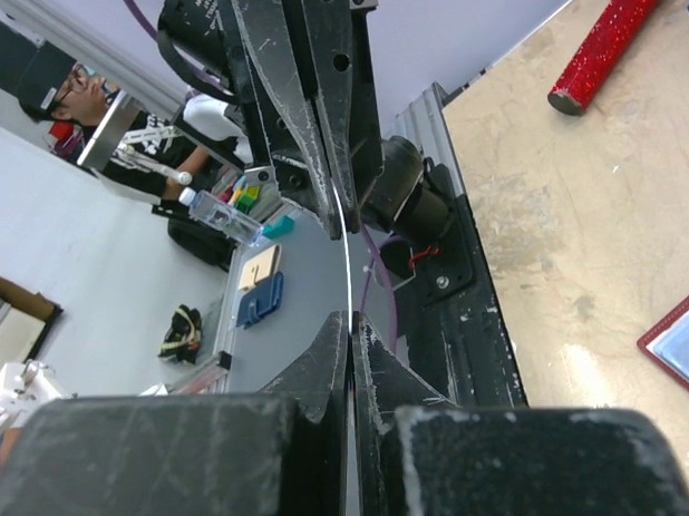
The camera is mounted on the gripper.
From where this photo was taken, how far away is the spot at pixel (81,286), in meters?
2.487 meters
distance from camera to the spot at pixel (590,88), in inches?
16.8 inches
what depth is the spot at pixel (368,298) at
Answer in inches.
22.3 inches
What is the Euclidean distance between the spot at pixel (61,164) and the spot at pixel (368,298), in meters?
2.861 meters
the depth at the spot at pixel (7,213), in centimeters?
240.8 centimeters
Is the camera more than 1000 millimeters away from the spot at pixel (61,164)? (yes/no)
yes
